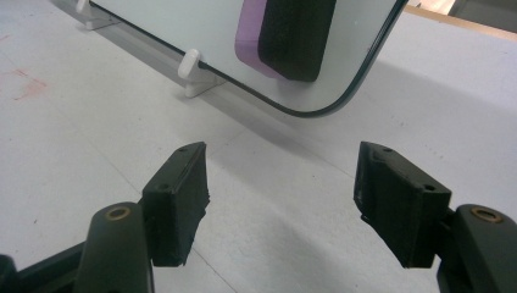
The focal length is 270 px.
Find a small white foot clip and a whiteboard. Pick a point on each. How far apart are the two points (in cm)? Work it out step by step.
Small white foot clip: at (201, 79), depth ≈ 20.1 cm
Whiteboard: at (194, 25), depth ≈ 19.6 cm
Gap across the image ≈ 4.0 cm
Depth gap = 20.1 − 19.6 = 0.5 cm
Total distance = √(gap across the image² + depth gap²) = √(4.0² + 0.5²) = 4.0 cm
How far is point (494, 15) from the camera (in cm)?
125.3
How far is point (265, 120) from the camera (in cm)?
19.4
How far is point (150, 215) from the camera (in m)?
0.068
